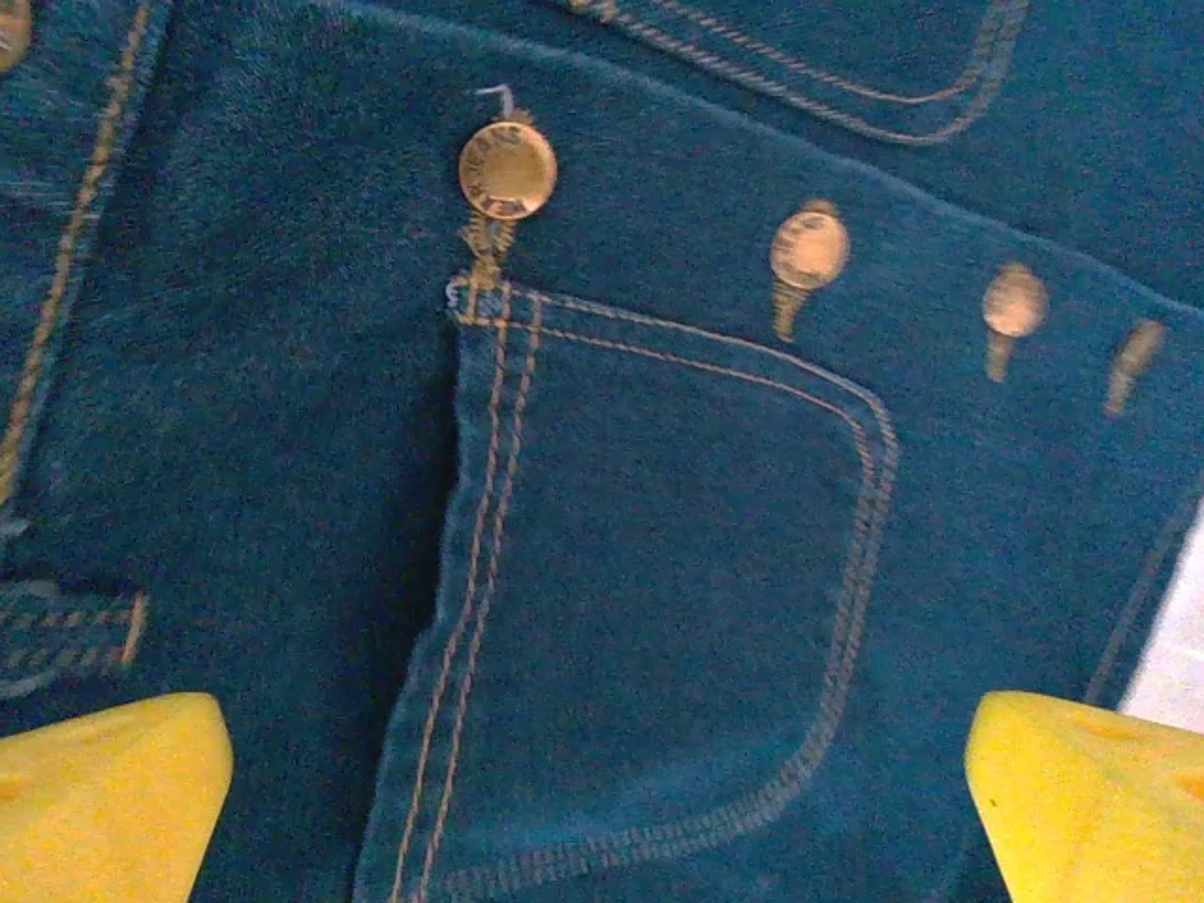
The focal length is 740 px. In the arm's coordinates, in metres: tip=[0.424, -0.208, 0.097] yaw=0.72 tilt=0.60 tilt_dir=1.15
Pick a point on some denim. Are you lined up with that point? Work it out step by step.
Denim: at (766, 559)
Where the gripper would land, going straight down: (425, 574)
Offset right in the image ≈ 0.084 m
Offset up in the image ≈ -0.011 m, ignoring height (the point only appears above the landing spot because of the viewpoint)
Image right, in the arm's axes = (cos(yaw), sin(yaw)) = (cos(0.72), sin(0.72)) = (0.752, 0.659)
Image up, in the arm's axes = (-sin(yaw), cos(yaw)) = (-0.659, 0.752)
Move = offset right * image right + offset up * image up = 0.084 * (0.752, 0.659) + (-0.011) * (-0.659, 0.752) = (0.070, 0.047) m
New position = tip + move = (0.424, -0.208) + (0.070, 0.047) = (0.494, -0.161) m
Distance to move = sqrt(0.070^2 + 0.047^2) = 0.084 m
Lined up (within 0.02 m)? 0.084 >= 0.02, so no
